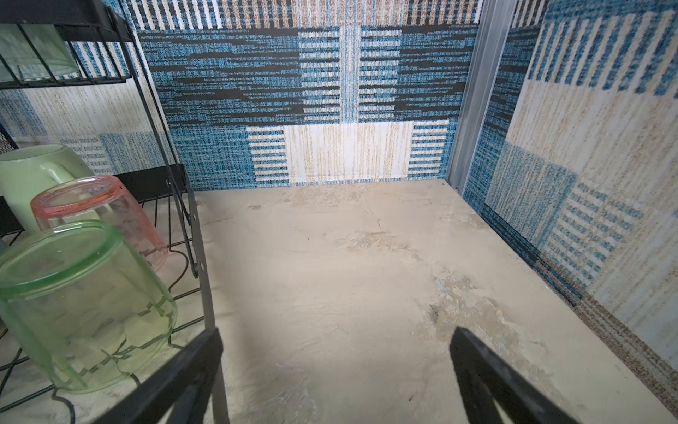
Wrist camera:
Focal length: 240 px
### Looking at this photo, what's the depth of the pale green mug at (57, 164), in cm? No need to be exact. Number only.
28

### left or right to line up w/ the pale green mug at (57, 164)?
left

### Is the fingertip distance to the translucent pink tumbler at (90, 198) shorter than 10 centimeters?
No.

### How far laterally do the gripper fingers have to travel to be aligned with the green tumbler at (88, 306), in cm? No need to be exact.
left 16

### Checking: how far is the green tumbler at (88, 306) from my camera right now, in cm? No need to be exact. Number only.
15

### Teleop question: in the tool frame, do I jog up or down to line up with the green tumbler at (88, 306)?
down

